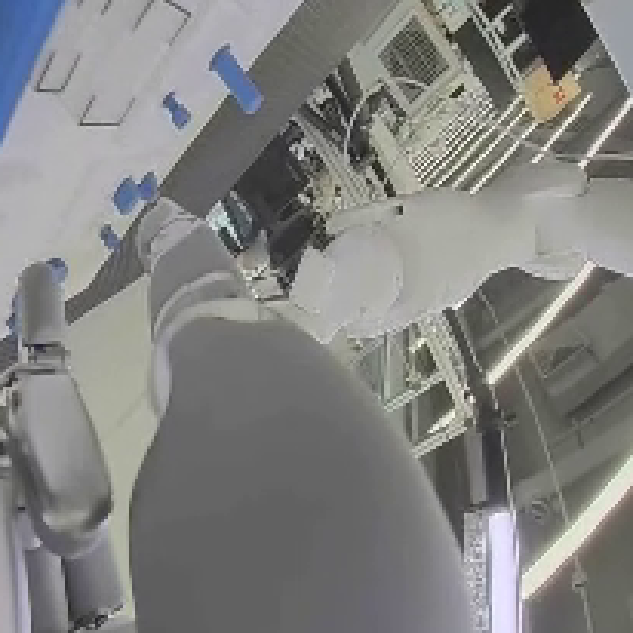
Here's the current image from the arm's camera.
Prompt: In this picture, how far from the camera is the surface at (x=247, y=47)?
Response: about 33 cm

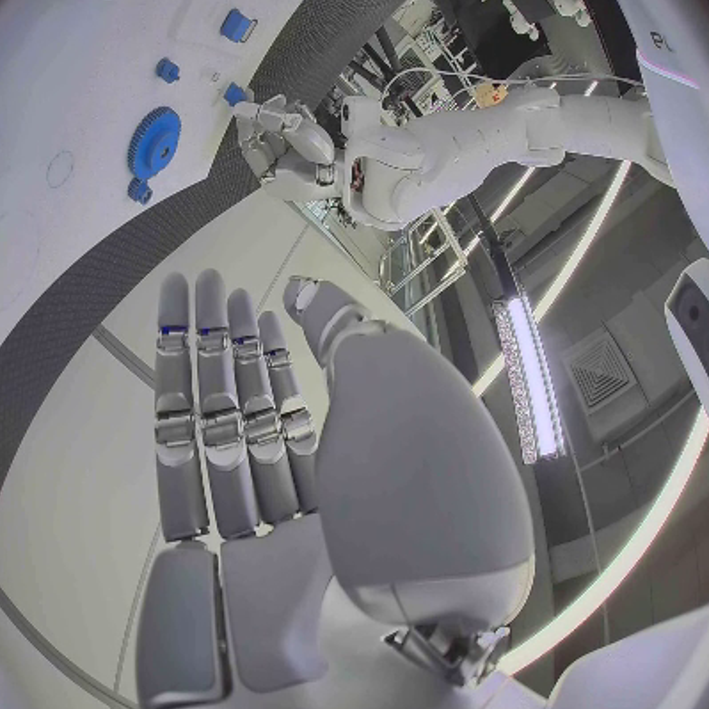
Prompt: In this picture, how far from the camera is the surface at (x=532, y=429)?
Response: about 49 cm

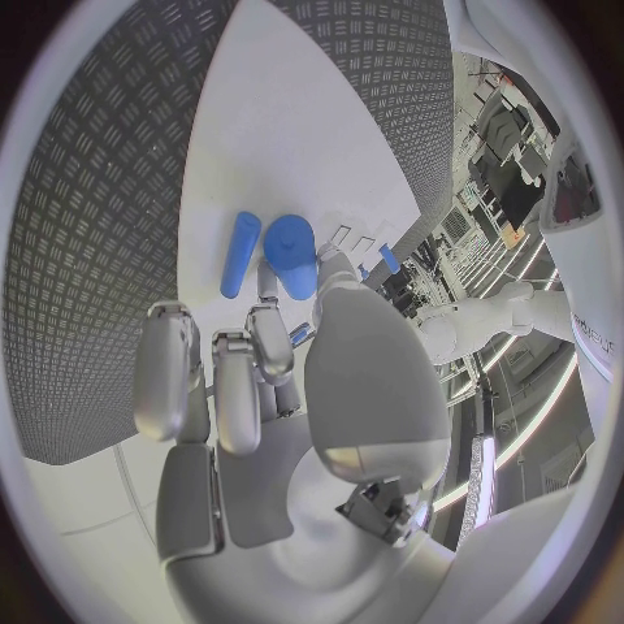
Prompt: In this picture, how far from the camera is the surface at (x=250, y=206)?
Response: about 9 cm

